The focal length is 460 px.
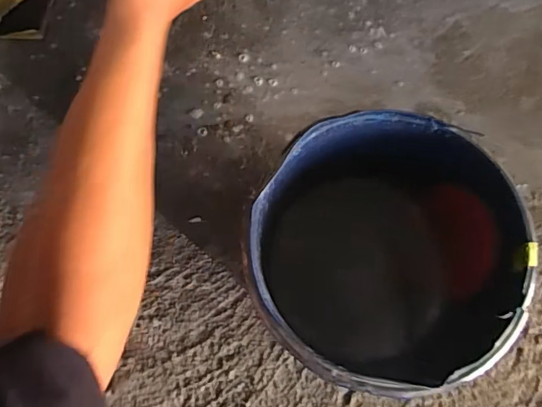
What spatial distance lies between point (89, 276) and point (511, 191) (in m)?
0.322

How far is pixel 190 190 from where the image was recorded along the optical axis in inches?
23.37

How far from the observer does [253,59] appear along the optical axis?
650mm

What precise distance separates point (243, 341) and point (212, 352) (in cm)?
3.7

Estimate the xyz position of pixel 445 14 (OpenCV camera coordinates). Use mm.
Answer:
(269, -290, 672)

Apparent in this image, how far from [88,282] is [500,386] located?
1.564 ft

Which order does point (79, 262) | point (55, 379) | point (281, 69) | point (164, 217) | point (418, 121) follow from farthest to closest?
point (281, 69) → point (164, 217) → point (418, 121) → point (79, 262) → point (55, 379)

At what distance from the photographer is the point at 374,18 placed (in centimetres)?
66.8

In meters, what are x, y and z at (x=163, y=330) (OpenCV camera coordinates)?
(-0.126, 0.147, 0.553)

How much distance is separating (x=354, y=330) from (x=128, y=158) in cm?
31.9

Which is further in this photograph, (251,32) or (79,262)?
(251,32)

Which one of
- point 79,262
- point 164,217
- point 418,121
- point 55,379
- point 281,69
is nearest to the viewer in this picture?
point 55,379

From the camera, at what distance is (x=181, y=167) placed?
602mm

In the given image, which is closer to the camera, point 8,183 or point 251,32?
point 8,183

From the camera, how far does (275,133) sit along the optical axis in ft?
2.022

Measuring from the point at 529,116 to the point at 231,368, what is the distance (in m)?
0.524

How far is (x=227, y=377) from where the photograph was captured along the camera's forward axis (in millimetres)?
539

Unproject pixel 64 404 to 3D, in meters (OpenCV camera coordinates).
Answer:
(-0.098, 0.095, 0.229)

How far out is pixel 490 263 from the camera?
40.4 cm

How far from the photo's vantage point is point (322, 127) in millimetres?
377

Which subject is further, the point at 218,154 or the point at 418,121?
the point at 218,154

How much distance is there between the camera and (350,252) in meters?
0.525

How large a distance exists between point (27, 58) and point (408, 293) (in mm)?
597
